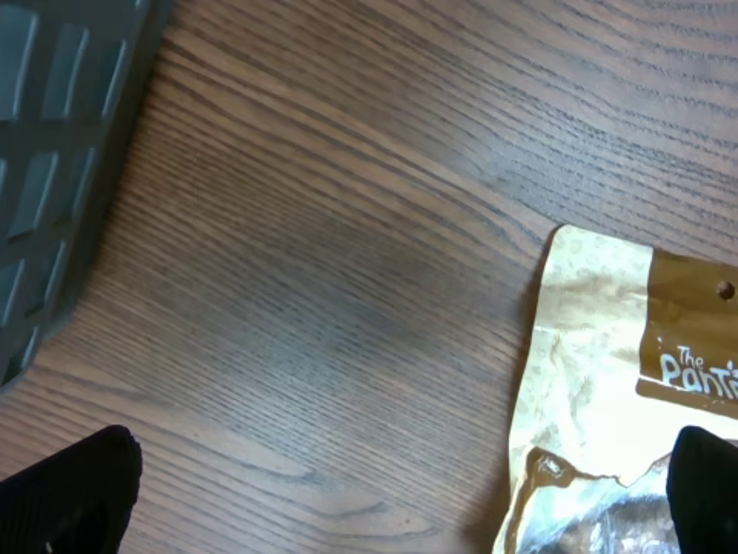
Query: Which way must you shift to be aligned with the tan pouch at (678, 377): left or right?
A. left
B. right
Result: B
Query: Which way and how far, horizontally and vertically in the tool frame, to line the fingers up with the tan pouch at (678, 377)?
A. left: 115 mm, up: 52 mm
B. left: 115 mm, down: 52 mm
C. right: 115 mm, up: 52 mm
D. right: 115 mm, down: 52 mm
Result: D
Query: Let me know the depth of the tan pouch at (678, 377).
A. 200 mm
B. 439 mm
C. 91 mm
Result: A
